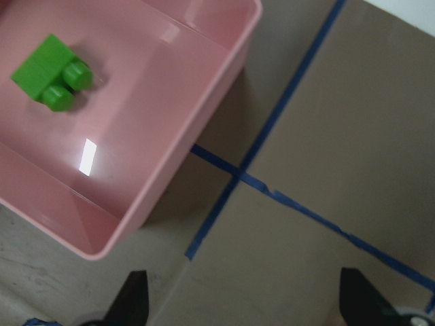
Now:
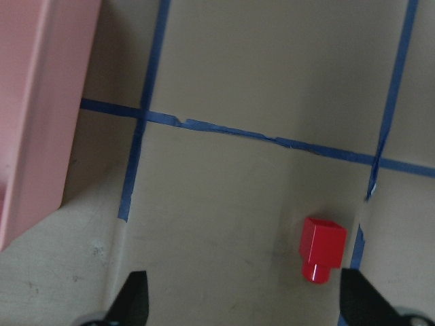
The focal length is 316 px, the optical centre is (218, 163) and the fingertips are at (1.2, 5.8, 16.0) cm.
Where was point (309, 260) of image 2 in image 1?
out of view
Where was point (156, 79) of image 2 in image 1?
[261, 147]
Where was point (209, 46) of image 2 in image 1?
[315, 135]
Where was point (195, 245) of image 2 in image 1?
[242, 306]
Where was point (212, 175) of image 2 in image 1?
[280, 247]
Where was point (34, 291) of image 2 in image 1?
[87, 292]
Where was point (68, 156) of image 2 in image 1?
[165, 186]
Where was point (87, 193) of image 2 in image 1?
[167, 223]
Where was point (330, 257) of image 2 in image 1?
out of view
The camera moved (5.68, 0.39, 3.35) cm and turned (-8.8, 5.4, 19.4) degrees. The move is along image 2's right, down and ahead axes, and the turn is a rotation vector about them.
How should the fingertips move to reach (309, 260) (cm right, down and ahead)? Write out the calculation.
In image 1: out of view, so can't triangulate
Estimated depth ≈ 28.3 cm
Right of the camera = (x - centre x) · depth / focal length = (309 - 218) · 28.3 / 316 = 8.1 cm
Down from the camera = (y - centre y) · depth / focal length = (260 - 163) · 28.3 / 316 = 8.7 cm
Offset = (right, down, depth) - fingertips = (8.1, 8.7, 28.3) - (1.2, 5.8, 16.0) = (6.9, 2.9, 12.3) cm
If I closed now, would that point be between the fingertips? no
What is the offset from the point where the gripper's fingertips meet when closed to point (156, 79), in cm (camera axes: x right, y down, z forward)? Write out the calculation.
In image 1: (261, 147)
Lens distortion: small
Corrected for the turn = (261, 147) rotated by (8.8, -5.4, -19.4) degrees = (216, 90)
Disparity in x = 216 - 156 = 60 px
Pixels from centre = 216 - 218 = -2 px
Depth = (focal length · move right - pixels from centre · move ahead) / disparity = (316 · 5.68 - (-2) · 3.35) / 60 = (1794.88 - (-6.7)) / 60 = 1801.58 / 60 = 30.0 cm
Right of the camera = (x - centre x) · depth / focal length = (156 - 218) · 30.0 / 316 = -5.9 cm
Down from the camera = (y - centre y) · depth / focal length = (79 - 163) · 30.0 / 316 = -8.0 cm
Offset = (right, down, depth) - fingertips = (-5.9, -8.0, 30.0) - (1.2, 5.8, 16.0) = (-7.1, -13.8, 14.0) cm
If I closed now, would that point be between the fingertips? no
